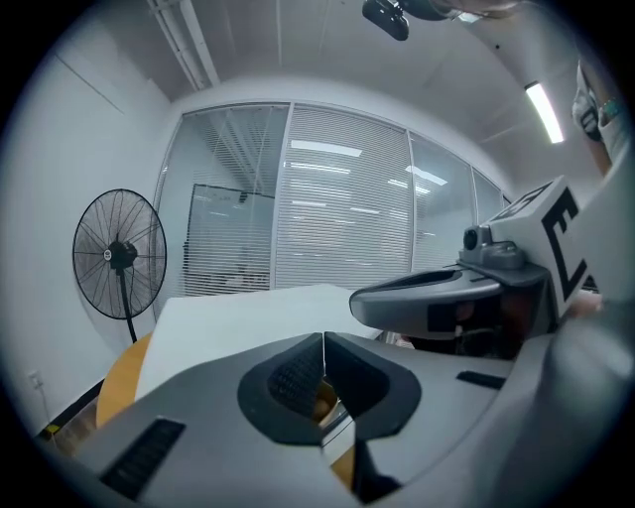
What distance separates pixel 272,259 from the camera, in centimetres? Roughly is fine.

95 cm

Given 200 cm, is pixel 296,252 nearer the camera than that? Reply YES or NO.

YES

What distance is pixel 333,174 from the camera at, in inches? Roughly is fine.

39 in

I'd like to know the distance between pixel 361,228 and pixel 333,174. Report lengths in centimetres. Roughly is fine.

45 cm

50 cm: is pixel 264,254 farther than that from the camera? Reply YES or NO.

YES

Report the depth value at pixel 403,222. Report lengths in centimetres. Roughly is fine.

109 cm

